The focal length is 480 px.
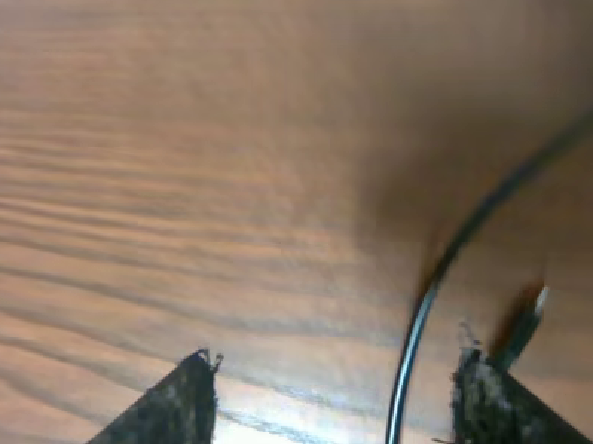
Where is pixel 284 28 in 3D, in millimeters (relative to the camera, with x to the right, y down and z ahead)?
(-4, -76, 191)

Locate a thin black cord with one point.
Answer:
(404, 369)

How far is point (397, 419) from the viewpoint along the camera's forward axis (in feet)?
0.543

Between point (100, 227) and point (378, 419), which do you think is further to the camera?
point (100, 227)

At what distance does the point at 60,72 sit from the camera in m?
0.211

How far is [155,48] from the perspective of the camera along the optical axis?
0.203 meters

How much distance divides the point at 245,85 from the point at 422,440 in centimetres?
14.7

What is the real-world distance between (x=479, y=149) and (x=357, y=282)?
6.5 cm

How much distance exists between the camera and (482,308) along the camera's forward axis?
0.163 m

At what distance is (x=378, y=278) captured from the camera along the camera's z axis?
0.566ft

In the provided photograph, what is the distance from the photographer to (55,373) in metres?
0.196

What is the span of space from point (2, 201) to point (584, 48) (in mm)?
238

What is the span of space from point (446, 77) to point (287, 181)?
70mm

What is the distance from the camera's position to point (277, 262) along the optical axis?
7.13 inches

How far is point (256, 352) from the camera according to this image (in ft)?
0.588

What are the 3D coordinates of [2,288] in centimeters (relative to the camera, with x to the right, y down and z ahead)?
(-12.1, 2.8, 20.5)

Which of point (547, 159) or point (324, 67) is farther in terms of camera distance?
point (324, 67)
